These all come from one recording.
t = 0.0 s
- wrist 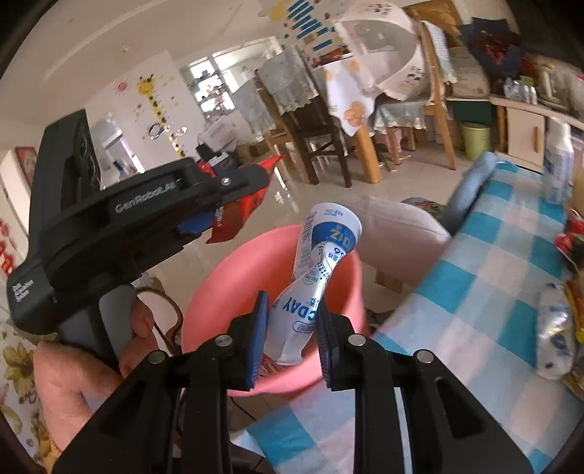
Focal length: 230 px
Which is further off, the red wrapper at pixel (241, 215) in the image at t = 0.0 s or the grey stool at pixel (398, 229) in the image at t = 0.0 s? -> grey stool
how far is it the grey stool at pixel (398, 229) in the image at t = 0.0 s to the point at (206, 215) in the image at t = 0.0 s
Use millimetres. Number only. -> 258
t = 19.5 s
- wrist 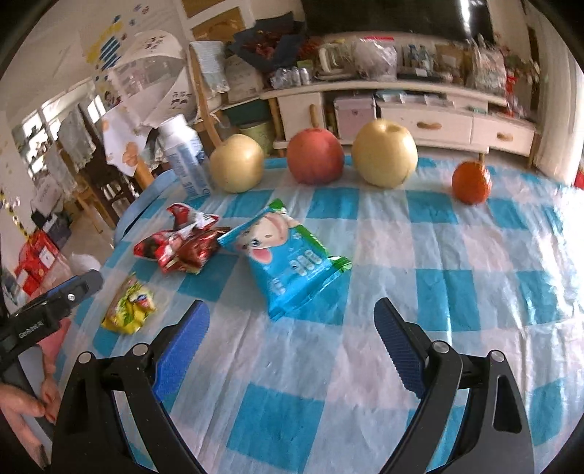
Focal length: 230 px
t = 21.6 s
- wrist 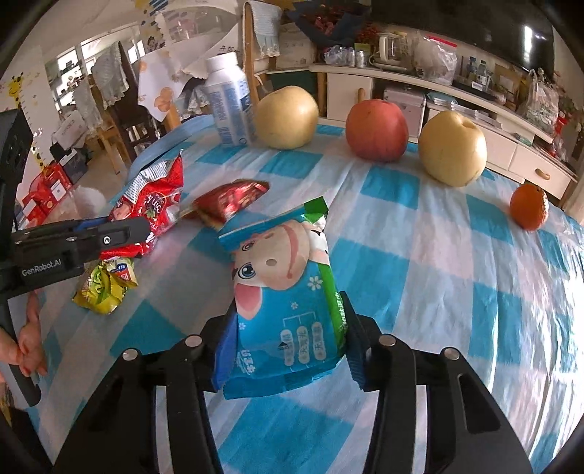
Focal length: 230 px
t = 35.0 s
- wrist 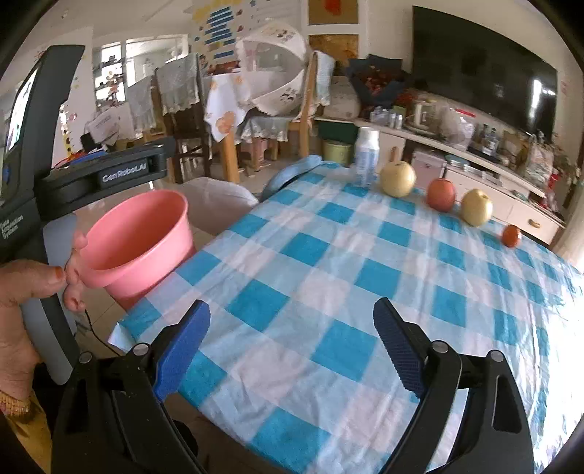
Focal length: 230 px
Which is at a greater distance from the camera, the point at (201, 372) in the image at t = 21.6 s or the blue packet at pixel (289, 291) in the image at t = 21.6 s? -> blue packet at pixel (289, 291) in the image at t = 21.6 s
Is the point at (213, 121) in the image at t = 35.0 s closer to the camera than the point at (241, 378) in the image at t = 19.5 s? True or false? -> false
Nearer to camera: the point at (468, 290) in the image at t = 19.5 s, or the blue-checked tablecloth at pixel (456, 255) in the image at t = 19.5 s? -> point at (468, 290) in the image at t = 19.5 s
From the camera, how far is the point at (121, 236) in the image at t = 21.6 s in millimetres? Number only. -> 116
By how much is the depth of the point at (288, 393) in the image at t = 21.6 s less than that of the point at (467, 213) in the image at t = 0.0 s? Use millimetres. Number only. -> 162
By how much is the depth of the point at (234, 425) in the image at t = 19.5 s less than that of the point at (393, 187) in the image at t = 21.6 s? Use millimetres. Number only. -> 85
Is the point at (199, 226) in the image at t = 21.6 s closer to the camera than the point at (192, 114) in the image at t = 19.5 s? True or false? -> true
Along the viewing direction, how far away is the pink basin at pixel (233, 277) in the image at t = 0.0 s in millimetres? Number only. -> 314
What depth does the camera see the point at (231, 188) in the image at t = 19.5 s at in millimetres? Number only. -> 300
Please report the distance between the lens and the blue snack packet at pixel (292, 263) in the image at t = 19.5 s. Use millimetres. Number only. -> 171
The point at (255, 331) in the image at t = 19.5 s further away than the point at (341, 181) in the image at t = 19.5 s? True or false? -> false
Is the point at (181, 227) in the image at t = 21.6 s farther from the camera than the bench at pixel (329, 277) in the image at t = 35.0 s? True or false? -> false
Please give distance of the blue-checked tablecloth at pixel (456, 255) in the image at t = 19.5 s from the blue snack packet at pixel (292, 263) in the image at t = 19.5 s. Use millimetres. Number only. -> 149
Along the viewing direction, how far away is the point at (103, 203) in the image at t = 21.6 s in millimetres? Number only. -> 259
